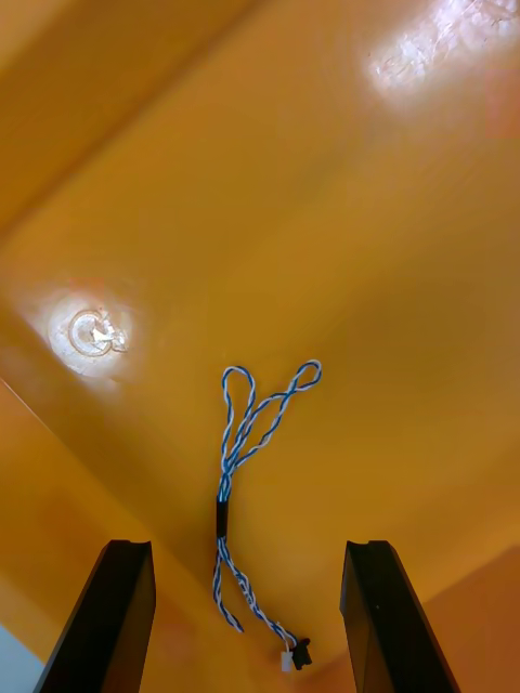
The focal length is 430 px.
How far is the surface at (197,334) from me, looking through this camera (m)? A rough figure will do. ~0.19 metres.
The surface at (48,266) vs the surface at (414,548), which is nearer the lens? The surface at (48,266).
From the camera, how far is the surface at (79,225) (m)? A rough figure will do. ~0.18 metres.
